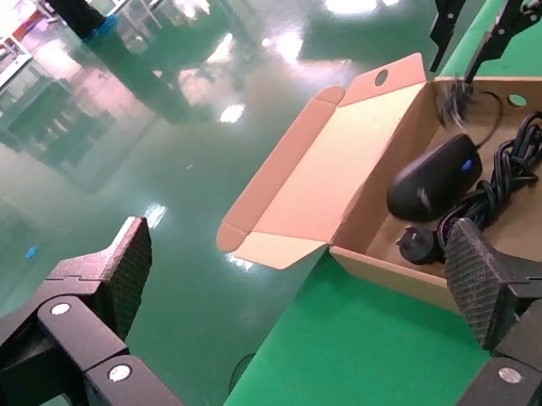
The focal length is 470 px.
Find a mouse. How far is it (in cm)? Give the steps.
Position in the image: (433, 181)
Endpoints: (391, 212), (477, 153)
Apparent size = √((477 - 391)² + (212 - 153)²) = 104 px
Physical size ≈ 10.5 cm
Depth = focal length × physical size / apparent size = 470 × 10.5 / 104 = 47.5 cm
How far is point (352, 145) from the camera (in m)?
0.635
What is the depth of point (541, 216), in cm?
44.3
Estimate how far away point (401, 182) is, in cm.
48.1
